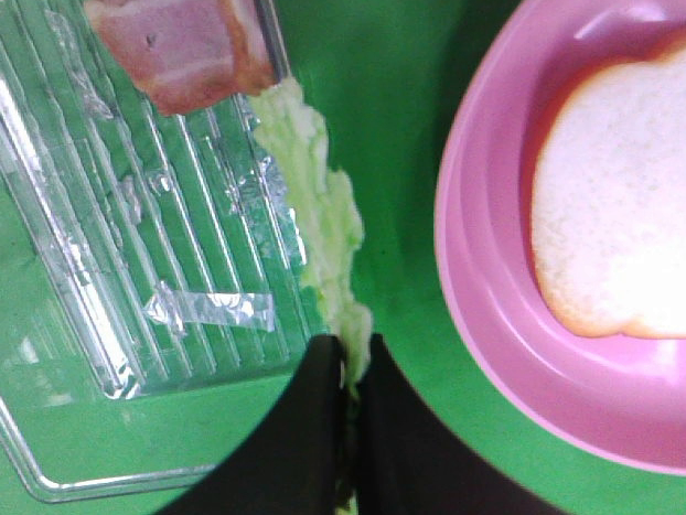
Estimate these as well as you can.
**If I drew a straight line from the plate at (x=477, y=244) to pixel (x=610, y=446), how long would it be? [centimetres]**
Approximately 9.4 centimetres.

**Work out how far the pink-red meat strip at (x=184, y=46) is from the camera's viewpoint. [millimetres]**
It's about 179 millimetres away.

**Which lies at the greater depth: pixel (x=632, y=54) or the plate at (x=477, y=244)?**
The plate at (x=477, y=244) is the more distant one.

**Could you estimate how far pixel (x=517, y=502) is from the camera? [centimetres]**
It's about 6.3 centimetres away.

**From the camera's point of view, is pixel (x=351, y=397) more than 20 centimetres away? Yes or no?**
No.

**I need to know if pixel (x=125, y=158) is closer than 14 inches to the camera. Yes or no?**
Yes.

